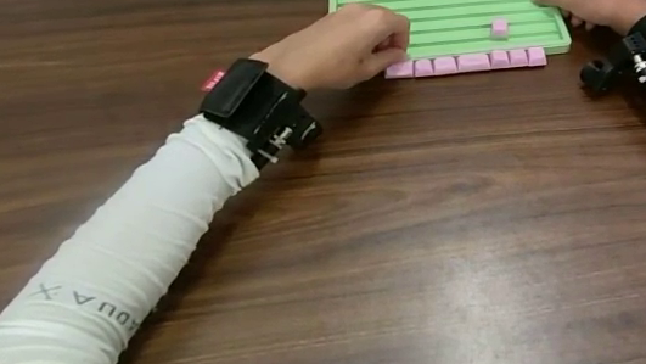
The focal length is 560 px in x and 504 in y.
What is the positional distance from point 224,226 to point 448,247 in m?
0.172

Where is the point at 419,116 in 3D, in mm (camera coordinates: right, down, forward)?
(84, -63, 501)

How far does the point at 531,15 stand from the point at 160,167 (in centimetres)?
36.4

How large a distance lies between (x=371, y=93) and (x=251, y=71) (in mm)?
145

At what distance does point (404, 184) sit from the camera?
46.4cm

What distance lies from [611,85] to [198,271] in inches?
14.83

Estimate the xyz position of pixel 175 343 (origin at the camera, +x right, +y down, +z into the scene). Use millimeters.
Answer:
(-90, 114, 438)

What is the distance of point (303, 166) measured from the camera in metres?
0.491

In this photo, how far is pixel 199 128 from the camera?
1.370ft

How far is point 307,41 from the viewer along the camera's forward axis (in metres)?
0.439

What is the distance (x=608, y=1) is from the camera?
0.449 meters

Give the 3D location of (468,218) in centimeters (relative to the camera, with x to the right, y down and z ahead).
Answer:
(11.1, 3.4, 43.6)

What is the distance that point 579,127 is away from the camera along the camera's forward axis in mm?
458

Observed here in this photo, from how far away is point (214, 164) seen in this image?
41.3 cm

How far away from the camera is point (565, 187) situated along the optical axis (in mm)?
430

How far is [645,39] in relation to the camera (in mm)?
415
